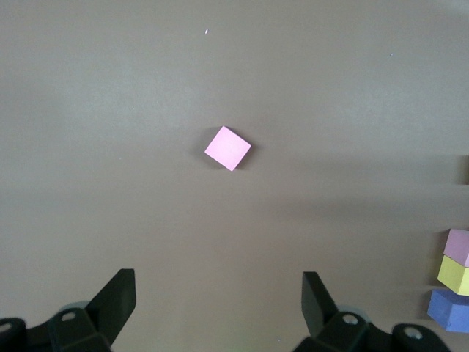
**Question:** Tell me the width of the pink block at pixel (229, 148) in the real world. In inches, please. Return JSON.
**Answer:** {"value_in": 2.4}

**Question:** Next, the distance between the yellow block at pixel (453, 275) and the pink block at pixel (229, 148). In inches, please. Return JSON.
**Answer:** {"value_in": 21.3}

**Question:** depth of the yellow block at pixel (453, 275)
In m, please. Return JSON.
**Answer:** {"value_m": 0.593}

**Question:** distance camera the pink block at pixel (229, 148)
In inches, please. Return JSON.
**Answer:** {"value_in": 20.6}

